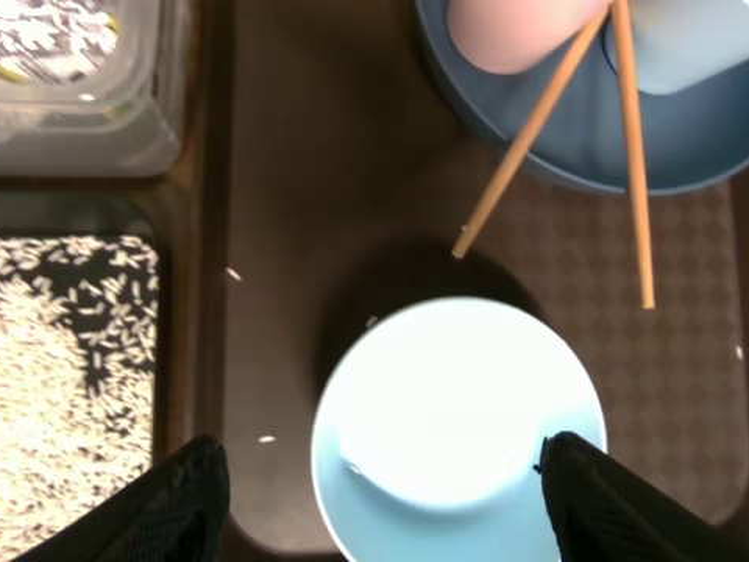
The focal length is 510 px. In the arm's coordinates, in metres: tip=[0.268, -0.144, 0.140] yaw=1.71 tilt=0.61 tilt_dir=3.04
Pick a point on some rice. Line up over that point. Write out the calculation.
Rice: pixel (14, 398)
Where the gripper would land: (333, 403)
Offset right in the image ≈ -0.133 m
Offset up in the image ≈ -0.001 m
Image right, in the arm's axes = (cos(yaw), sin(yaw)) = (cos(1.71), sin(1.71)) = (-0.139, 0.990)
Image up, in the arm's axes = (-sin(yaw), cos(yaw)) = (-0.990, -0.139)
Move = offset right × image right + offset up × image up = -0.133 × (-0.139, 0.990) + (-0.001) × (-0.990, -0.139) = (0.019, -0.132) m
New position = tip + move = (0.268, -0.144) + (0.019, -0.132) = (0.287, -0.276) m
Length of the move = √(0.019² + (-0.132)²) = 0.133 m
Lined up before moving (within 0.02 m)? 0.133 ≥ 0.02, so no
